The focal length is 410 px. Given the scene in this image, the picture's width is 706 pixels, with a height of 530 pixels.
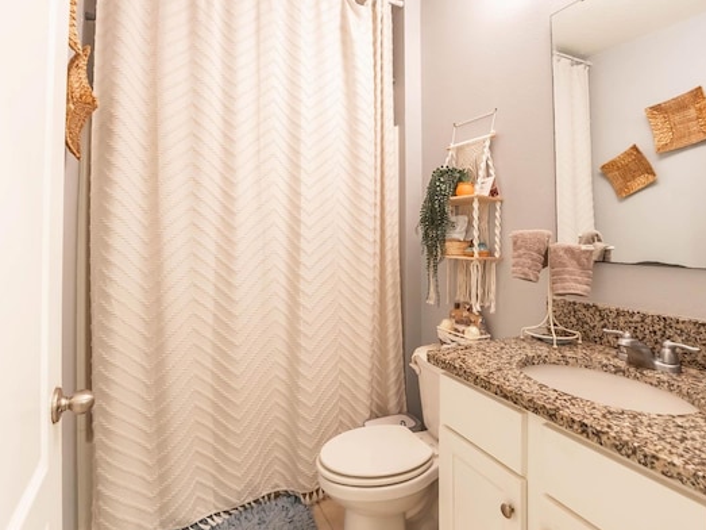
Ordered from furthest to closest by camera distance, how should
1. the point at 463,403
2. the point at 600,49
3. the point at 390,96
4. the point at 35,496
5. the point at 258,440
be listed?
the point at 390,96
the point at 258,440
the point at 600,49
the point at 463,403
the point at 35,496

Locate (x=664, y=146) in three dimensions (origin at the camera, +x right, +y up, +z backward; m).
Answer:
(0.89, 0.34, -1.25)

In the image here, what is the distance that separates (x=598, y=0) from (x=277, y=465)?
6.97 ft

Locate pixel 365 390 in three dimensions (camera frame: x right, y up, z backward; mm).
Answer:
(52, -602, -1981)

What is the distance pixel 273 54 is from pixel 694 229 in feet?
5.34

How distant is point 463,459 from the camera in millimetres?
1118

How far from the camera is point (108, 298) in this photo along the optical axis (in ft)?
4.79

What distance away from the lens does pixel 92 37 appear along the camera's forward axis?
159 centimetres

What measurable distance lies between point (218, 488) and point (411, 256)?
4.60ft

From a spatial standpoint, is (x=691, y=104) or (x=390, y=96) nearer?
(x=691, y=104)

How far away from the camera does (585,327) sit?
1418 mm

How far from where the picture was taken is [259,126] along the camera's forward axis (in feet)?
5.80

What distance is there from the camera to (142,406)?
1510 mm

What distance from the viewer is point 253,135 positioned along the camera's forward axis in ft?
5.73

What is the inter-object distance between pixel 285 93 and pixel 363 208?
63 centimetres

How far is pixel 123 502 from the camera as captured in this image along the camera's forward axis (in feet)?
4.83

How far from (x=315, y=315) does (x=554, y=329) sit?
947mm

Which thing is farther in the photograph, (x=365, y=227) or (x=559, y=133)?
(x=365, y=227)

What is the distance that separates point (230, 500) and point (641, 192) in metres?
1.87

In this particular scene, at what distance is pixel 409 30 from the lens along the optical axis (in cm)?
218

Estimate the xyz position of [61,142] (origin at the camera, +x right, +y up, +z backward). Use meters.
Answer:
(-0.52, 0.22, -0.69)

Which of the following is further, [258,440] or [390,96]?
[390,96]

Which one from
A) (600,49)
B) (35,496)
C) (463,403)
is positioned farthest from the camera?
(600,49)
